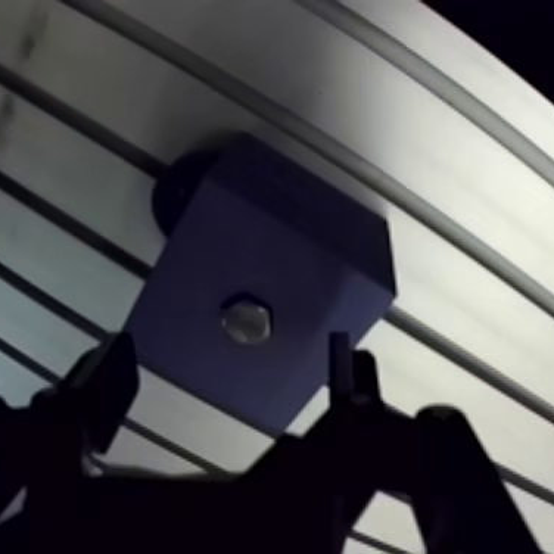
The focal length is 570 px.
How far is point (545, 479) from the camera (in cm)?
32.1
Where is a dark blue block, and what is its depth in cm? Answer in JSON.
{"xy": [276, 243], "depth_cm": 18.2}
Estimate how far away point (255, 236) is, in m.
0.181
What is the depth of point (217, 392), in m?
0.210
